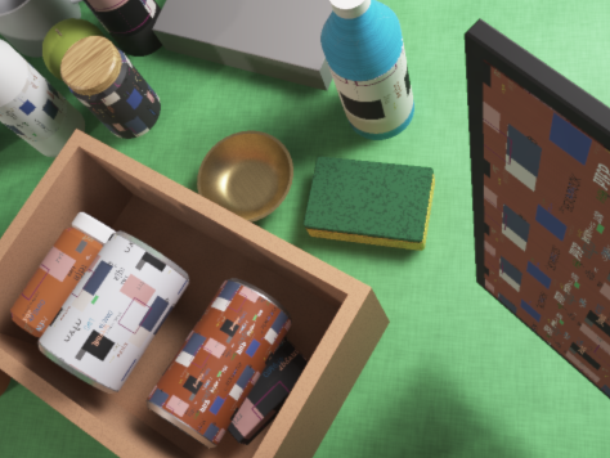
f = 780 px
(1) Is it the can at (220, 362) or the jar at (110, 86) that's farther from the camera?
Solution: jar
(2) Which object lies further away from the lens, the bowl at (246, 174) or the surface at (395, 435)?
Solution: bowl at (246, 174)
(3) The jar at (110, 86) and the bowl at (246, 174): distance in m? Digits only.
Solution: 0.153
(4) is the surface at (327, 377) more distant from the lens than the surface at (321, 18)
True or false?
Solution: false
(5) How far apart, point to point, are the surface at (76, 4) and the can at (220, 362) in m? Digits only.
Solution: 0.487
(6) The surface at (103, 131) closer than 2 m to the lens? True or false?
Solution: true
